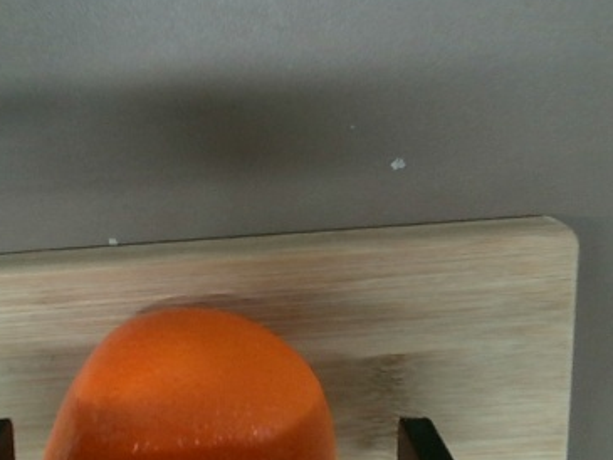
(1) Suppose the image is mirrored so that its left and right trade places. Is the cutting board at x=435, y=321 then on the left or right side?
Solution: Left.
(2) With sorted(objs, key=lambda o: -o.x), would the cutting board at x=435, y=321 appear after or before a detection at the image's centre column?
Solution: Before.
